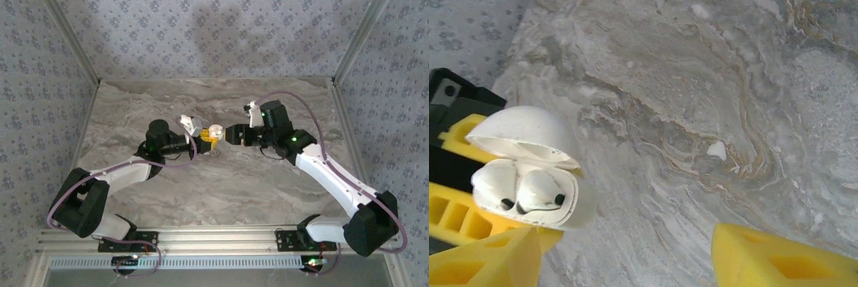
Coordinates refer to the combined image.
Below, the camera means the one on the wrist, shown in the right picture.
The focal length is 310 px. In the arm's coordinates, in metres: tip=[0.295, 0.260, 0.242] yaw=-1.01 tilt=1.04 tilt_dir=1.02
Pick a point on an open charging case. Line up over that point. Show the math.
Open charging case: at (531, 198)
Where the gripper would land: (784, 252)
Offset right in the picture ≈ -0.027 m
Offset up in the picture ≈ 0.012 m
Picture right, in the arm's axes = (cos(yaw), sin(yaw)) = (cos(-1.01), sin(-1.01)) = (0.532, -0.847)
Picture up, in the arm's axes = (-sin(yaw), cos(yaw)) = (0.847, 0.532)
Move = offset right × picture right + offset up × picture up = -0.027 × (0.532, -0.847) + 0.012 × (0.847, 0.532) = (-0.004, 0.029) m
Goal = tip + move = (0.295, 0.260) + (-0.004, 0.029) = (0.291, 0.289) m
Length of the move = √((-0.004)² + 0.029²) = 0.029 m
Lined up already (within 0.02 m)? 0.029 ≥ 0.02, so no
